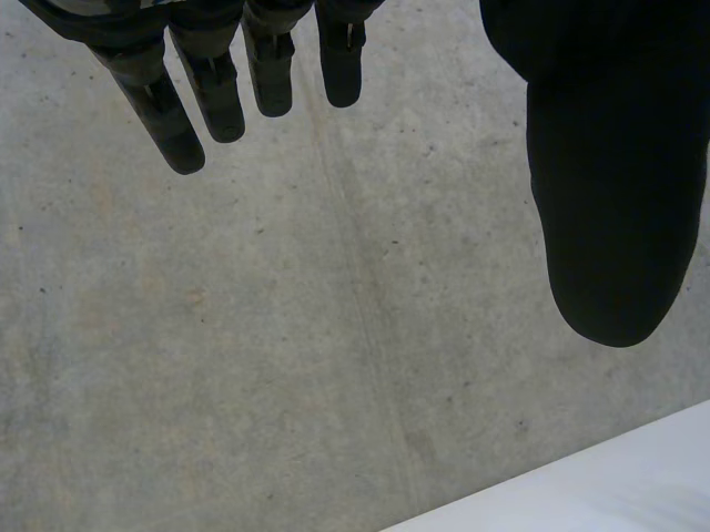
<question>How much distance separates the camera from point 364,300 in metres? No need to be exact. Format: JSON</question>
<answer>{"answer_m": 0.70}</answer>
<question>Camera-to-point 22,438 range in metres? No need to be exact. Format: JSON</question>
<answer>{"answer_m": 0.58}</answer>
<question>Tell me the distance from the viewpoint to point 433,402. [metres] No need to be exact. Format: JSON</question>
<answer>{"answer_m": 0.71}</answer>
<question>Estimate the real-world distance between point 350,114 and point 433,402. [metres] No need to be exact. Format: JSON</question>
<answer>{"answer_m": 0.50}</answer>
